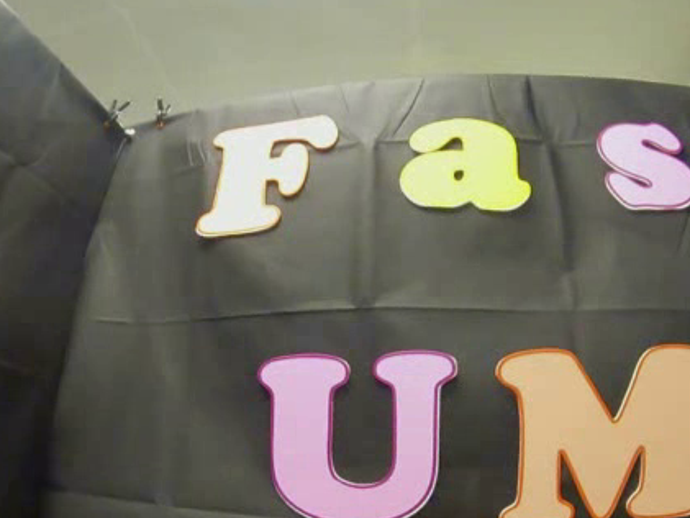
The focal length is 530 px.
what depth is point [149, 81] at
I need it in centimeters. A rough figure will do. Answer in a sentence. The camera is 239 cm from point [149, 81].
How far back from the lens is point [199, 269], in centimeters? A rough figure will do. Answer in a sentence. The camera is 99 cm from point [199, 269].
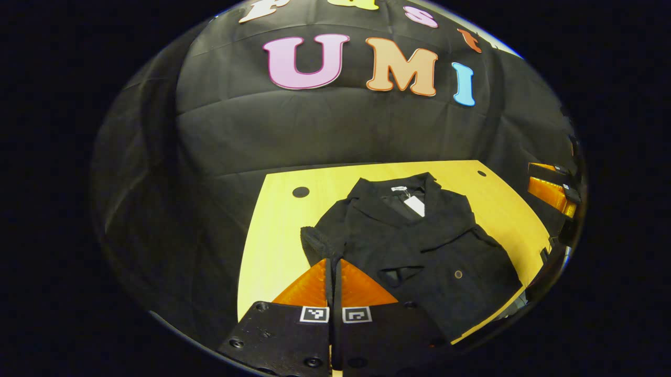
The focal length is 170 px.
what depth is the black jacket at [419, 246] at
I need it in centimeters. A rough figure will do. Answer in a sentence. The camera is 30 cm from the black jacket at [419, 246].
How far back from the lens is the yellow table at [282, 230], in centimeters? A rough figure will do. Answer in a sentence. The camera is 38 cm from the yellow table at [282, 230].
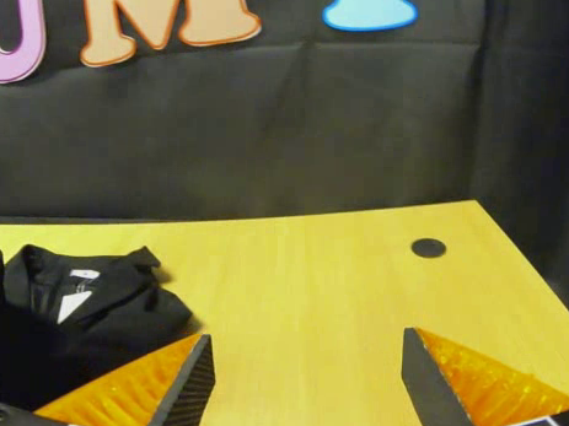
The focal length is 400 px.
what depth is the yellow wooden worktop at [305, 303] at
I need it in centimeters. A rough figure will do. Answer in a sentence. The camera is 49 cm from the yellow wooden worktop at [305, 303].
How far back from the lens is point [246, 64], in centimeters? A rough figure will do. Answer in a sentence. The camera is 67 cm from point [246, 64].
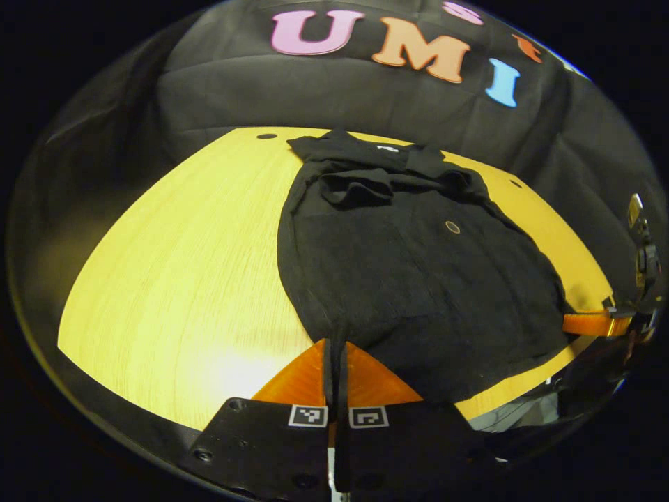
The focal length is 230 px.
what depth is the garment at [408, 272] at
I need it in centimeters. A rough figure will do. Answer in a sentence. The camera is 19 cm from the garment at [408, 272].
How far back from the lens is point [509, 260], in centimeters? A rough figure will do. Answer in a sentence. The camera is 22 cm from point [509, 260].
